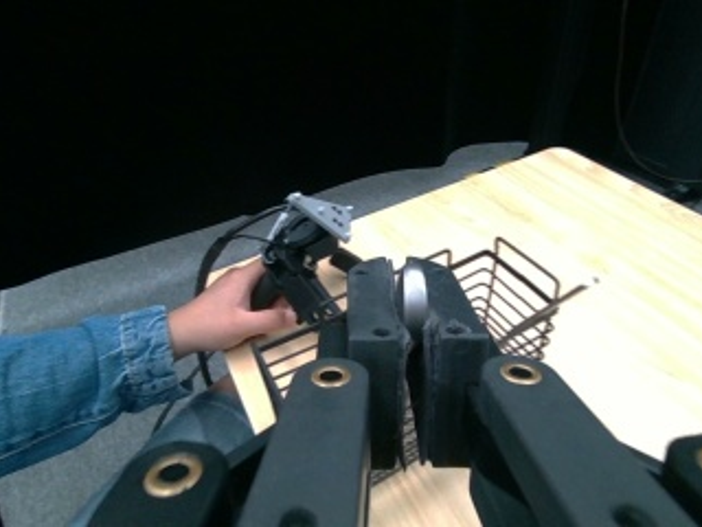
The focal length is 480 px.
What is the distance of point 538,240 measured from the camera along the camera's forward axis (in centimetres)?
57.9

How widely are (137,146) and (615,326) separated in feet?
4.242

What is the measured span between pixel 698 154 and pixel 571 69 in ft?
1.621

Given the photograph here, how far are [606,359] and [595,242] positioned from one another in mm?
179

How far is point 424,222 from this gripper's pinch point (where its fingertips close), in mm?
521

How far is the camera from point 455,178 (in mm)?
1596

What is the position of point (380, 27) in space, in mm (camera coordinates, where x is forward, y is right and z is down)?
(1330, 83, -661)

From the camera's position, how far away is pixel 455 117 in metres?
1.589

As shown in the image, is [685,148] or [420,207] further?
[685,148]

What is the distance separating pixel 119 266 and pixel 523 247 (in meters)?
1.418

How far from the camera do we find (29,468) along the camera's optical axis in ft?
3.716

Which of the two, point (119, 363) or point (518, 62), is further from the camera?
point (518, 62)

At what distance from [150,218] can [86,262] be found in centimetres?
26.8

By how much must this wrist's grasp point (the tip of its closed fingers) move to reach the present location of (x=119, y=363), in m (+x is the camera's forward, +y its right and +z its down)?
(0.300, -0.210, 0.080)

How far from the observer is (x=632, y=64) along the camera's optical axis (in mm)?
1534

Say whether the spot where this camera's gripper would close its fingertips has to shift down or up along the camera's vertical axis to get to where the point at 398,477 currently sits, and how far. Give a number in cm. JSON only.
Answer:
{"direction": "down", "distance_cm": 16.3}

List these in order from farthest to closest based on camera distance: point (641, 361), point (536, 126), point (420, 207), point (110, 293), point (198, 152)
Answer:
point (536, 126) > point (110, 293) > point (198, 152) > point (420, 207) > point (641, 361)

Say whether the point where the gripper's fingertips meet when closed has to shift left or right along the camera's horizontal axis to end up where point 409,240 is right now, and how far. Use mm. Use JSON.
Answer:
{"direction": "right", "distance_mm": 63}

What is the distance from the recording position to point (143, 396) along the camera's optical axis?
432 millimetres

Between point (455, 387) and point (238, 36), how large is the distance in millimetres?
1359

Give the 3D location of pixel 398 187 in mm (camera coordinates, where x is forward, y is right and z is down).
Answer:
(1576, 156, -250)

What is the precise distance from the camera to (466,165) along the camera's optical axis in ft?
5.442

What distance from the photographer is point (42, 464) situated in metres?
1.139

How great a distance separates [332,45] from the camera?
1.322m

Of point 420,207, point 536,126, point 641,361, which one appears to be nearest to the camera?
point 641,361

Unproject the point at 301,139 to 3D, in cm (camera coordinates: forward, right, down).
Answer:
(146.4, -15.1, -38.0)

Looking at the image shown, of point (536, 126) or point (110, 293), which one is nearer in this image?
point (110, 293)
